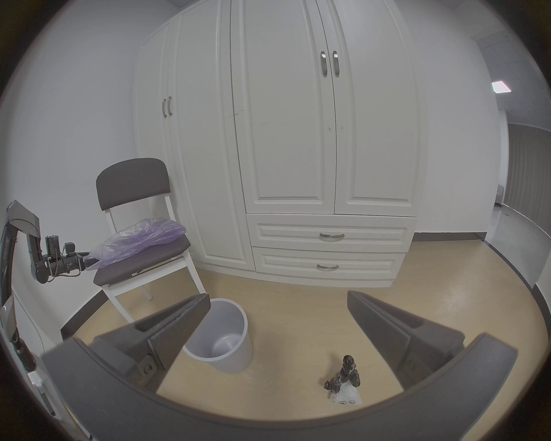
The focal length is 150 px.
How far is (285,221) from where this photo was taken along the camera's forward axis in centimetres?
66.8

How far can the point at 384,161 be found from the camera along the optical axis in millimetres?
470

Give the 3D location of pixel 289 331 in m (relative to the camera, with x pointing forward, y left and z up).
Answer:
(0.567, -0.063, -0.489)

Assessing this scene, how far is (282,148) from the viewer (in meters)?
0.548

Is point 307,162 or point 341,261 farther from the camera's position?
point 341,261

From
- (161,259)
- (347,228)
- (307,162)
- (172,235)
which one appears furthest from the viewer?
(347,228)

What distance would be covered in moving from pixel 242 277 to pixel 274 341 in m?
0.465

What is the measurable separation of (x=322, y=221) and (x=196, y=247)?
797 millimetres

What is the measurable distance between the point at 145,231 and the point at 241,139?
0.566 m

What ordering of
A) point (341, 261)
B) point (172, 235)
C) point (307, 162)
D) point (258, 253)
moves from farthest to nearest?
point (258, 253), point (341, 261), point (307, 162), point (172, 235)

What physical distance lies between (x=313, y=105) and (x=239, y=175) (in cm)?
41.5

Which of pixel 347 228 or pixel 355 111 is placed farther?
pixel 347 228

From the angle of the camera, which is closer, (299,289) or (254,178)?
(254,178)

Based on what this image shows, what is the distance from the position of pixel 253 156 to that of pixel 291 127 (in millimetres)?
192

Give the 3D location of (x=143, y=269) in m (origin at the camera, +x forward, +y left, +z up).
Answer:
(0.371, 0.434, -0.159)

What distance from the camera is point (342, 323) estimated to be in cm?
56.7

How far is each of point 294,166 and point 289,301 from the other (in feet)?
2.158

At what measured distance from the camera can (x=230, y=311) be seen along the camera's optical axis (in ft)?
1.590

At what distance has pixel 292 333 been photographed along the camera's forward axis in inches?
21.87

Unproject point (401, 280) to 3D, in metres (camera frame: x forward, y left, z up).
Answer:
(0.723, -0.787, -0.372)

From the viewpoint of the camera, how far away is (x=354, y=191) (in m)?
0.548

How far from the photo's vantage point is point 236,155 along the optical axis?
599 mm

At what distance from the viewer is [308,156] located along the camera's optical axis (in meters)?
0.539
